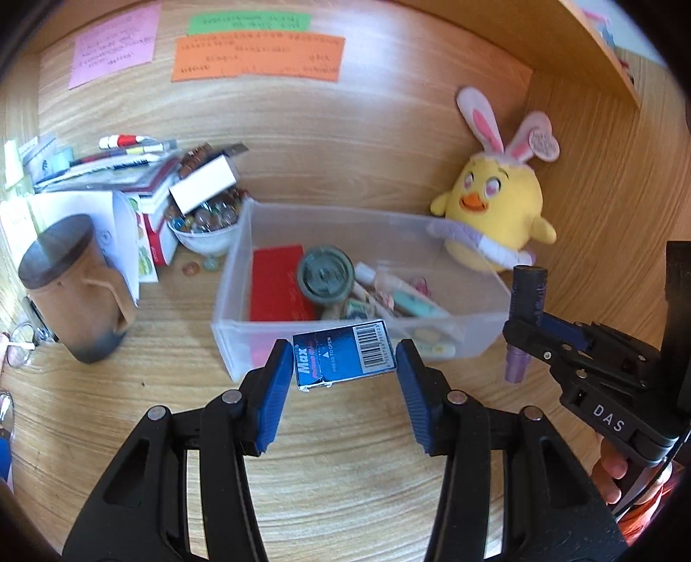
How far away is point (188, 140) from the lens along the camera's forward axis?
260mm

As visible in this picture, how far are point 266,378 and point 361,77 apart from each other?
13.44 inches

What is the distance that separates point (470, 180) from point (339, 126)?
0.193 meters

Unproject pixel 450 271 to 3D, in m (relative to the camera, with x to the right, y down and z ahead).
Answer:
(0.142, -0.010, 0.338)

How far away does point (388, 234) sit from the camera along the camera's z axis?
312 mm

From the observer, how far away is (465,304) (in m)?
0.298

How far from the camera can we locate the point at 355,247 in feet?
1.043

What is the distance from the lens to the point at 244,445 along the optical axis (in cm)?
6.2

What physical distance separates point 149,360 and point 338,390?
0.174 meters

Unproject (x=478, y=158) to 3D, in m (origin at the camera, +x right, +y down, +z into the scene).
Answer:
(0.188, -0.171, 0.313)

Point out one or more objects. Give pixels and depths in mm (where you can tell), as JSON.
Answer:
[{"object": "green-lidded jar", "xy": [325, 278], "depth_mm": 180}, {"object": "red box", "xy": [277, 283], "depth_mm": 236}, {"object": "small blue box", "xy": [344, 360], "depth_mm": 117}, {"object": "clear plastic bin", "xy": [475, 333]}, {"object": "yellow chick plush", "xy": [497, 221], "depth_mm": 291}, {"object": "brown mug", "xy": [78, 298]}]

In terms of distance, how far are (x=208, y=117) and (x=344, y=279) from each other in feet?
0.881

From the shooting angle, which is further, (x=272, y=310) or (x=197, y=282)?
(x=197, y=282)

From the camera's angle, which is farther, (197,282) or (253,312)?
(197,282)

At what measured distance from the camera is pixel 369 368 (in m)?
0.115

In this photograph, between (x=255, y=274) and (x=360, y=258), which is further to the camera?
(x=360, y=258)

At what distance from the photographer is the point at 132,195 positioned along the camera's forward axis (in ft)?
0.614

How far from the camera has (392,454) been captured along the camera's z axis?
0.170m
